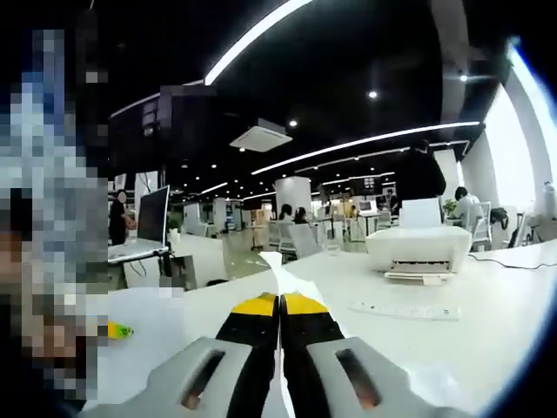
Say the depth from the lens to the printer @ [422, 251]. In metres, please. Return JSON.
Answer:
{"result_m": 0.501}
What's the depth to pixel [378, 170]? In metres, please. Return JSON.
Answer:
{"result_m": 5.253}
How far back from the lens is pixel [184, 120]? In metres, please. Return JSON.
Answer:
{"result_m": 0.625}
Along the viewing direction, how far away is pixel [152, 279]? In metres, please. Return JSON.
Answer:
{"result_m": 1.334}
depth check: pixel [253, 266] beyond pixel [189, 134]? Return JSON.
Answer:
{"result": true}
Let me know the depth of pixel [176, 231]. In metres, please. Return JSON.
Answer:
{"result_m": 2.660}
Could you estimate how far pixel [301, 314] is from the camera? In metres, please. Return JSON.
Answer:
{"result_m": 0.083}
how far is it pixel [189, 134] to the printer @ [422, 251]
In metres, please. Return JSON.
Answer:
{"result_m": 1.011}
